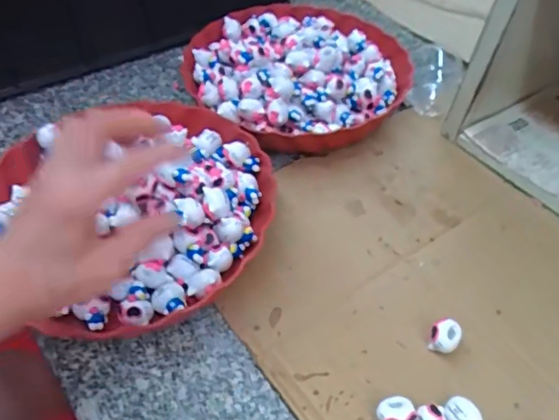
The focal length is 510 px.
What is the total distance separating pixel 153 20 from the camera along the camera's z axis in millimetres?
668

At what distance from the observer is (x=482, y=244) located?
1.505 ft

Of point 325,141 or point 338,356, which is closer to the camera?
point 338,356

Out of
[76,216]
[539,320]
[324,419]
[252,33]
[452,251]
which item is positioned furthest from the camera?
[252,33]

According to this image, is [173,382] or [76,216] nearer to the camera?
[76,216]

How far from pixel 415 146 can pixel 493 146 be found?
78mm

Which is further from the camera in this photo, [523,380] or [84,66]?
[84,66]

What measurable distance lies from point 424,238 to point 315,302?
0.126m

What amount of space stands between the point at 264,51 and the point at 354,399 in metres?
0.347

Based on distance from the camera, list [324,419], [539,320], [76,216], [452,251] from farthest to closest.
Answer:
[452,251]
[539,320]
[324,419]
[76,216]

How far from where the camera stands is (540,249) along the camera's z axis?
0.453 metres

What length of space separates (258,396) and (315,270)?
0.115m

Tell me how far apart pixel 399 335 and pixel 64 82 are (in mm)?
469

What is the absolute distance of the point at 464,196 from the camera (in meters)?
0.496

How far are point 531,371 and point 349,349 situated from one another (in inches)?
5.45

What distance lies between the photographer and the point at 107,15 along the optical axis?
0.625 metres

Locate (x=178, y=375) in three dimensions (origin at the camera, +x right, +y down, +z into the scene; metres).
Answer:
(-0.075, 0.123, 0.380)

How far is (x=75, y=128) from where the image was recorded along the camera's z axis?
1.030 feet

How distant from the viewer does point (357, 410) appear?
356mm

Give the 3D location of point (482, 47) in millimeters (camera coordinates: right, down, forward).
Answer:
(185, -148, 464)

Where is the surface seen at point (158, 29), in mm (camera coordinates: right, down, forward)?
(-159, -238, 682)

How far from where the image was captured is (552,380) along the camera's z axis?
0.375m

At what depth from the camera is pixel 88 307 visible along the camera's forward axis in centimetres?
38.7
